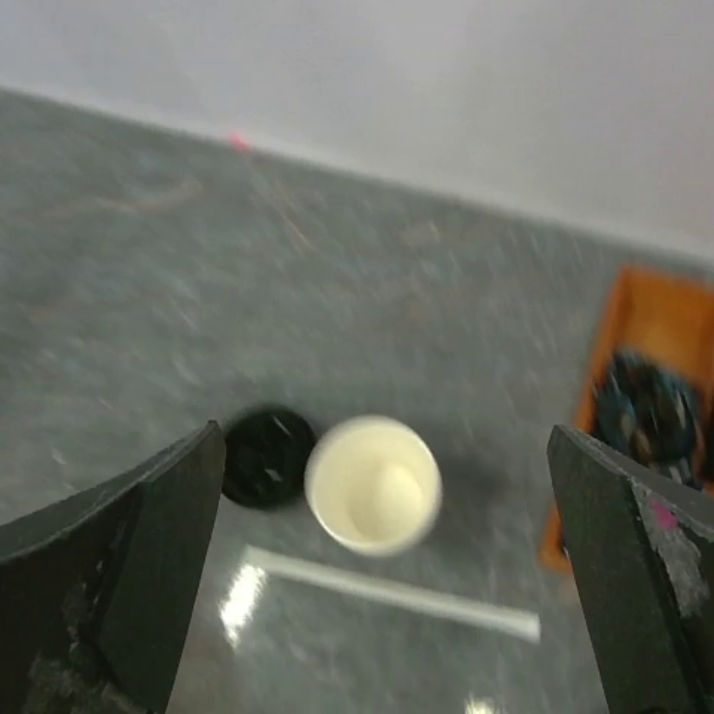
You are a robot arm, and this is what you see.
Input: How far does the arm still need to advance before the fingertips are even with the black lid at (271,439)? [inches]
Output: 7.7 in
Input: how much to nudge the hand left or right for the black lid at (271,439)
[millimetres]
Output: 103 mm left
